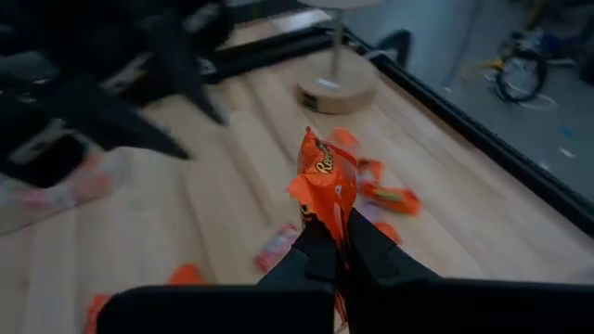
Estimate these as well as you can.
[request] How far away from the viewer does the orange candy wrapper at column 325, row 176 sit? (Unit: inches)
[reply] 3.6 in
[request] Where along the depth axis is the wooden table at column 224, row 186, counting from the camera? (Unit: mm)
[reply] 399 mm
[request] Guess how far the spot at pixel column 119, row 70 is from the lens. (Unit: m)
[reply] 0.198 m
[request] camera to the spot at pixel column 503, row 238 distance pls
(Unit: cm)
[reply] 33.2 cm
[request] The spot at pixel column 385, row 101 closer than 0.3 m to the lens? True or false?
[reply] false
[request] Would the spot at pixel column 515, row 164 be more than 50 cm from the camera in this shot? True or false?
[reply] false
